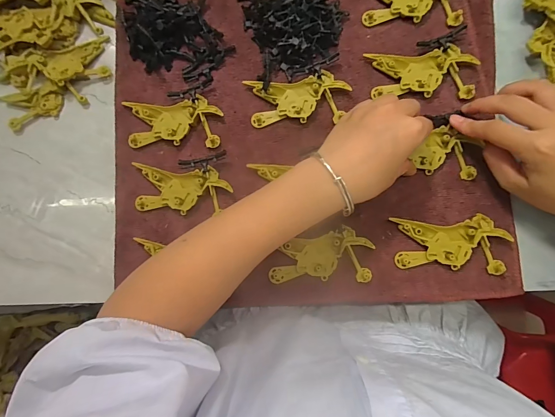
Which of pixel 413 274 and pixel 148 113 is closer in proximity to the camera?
pixel 413 274

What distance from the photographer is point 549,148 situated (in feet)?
0.784

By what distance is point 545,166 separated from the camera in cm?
24.6

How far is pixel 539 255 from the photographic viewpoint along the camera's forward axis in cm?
30.4

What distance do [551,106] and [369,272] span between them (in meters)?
0.200

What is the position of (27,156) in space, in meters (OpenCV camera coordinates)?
(-0.276, -0.057, 0.350)

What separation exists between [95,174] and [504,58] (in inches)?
17.59

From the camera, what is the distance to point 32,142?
35.3 centimetres

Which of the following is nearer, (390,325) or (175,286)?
(175,286)

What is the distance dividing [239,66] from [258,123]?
67mm

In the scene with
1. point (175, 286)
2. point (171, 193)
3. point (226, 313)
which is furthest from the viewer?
point (226, 313)

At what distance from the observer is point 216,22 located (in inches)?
13.35

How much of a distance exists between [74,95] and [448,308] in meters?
0.490

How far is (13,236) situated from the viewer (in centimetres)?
34.5

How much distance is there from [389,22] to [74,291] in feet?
1.434

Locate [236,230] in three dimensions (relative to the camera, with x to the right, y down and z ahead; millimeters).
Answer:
(-32, 17, 242)

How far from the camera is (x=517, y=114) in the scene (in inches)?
10.24

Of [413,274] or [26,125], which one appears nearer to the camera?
[413,274]

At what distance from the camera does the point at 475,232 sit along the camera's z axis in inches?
11.72

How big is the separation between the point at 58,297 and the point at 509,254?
459 millimetres

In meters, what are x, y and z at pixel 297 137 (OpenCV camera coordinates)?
(0.020, -0.073, 0.326)

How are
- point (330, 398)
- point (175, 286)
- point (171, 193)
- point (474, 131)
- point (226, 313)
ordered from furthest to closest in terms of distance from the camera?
point (226, 313) > point (171, 193) > point (474, 131) > point (175, 286) > point (330, 398)

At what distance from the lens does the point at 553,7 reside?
0.975ft
